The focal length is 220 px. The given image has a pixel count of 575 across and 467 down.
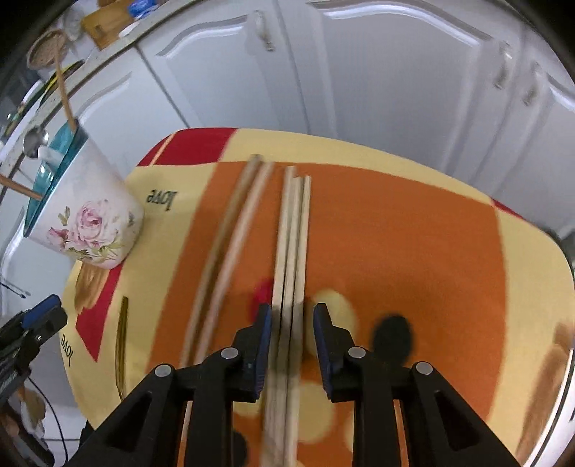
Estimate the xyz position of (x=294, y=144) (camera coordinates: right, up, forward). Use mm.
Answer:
(5, 104, 190)

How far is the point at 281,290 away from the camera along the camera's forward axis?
0.442ft

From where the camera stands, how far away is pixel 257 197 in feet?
0.55

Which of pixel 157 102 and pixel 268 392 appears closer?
pixel 268 392

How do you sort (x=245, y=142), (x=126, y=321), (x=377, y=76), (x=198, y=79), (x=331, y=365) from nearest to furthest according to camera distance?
(x=331, y=365)
(x=126, y=321)
(x=245, y=142)
(x=377, y=76)
(x=198, y=79)

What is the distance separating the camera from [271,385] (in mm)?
114

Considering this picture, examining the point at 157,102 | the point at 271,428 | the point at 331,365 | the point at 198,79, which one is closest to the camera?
the point at 331,365

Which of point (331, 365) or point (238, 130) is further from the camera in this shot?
point (238, 130)

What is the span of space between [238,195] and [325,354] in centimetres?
14.1

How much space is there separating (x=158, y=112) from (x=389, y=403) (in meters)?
0.81

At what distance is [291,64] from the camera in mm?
337

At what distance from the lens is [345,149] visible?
0.17m

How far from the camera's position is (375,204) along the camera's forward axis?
147 mm

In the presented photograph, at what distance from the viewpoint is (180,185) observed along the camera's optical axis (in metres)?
0.21

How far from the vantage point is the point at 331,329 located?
0.09 metres

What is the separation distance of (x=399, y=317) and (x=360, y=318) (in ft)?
0.08

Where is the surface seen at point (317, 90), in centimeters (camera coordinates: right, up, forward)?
(6.1, 36.2, 38.6)

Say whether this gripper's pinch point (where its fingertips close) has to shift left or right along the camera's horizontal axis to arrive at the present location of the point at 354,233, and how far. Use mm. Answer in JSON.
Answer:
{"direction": "right", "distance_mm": 42}

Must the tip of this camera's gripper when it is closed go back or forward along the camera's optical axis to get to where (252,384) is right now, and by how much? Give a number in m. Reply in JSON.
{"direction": "back", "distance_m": 0.065}

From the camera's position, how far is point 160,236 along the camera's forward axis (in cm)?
18.5

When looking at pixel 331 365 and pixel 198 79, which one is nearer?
pixel 331 365

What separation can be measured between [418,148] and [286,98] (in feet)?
1.09

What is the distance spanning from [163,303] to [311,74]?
1.586ft

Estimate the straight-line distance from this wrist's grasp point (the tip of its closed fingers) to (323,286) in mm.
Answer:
27

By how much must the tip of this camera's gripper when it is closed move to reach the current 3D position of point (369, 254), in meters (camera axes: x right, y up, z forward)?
(0.050, 0.037, 0.005)

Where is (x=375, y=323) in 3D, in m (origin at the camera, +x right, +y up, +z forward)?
(0.050, -0.039, 0.118)

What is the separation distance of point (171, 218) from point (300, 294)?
14.7 centimetres
